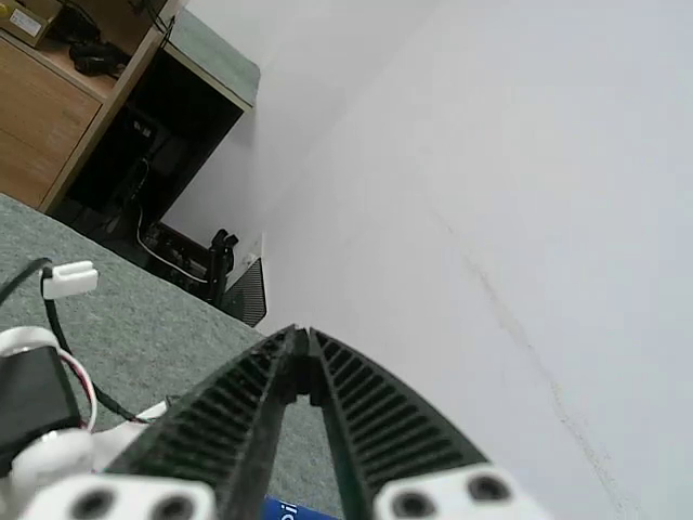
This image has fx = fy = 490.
the depth at pixel (598, 87), in cm? 80.2
I'd like to know which is nearer the camera: pixel (156, 143) or pixel (332, 179). pixel (332, 179)
How much distance separates the camera from pixel (677, 400), in cm? 52.3
distance camera pixel (633, 377)
(Unit: cm) 56.8
Pixel (73, 34) is it farther from camera than pixel (33, 406)? Yep.
I'm wondering how far pixel (33, 406) is from pixel (73, 34). (Unit: cm) 141.3
In three-dimensional space, how far apart are pixel (598, 87) and pixel (156, 143), in cm? 143.0
